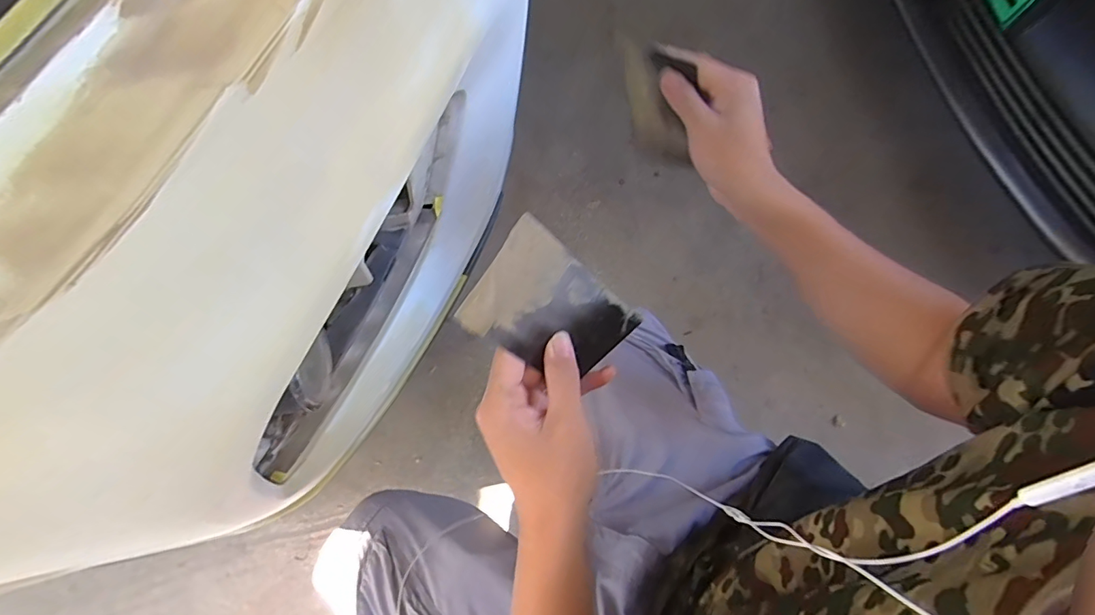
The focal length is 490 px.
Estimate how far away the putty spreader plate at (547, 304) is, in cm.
32.3
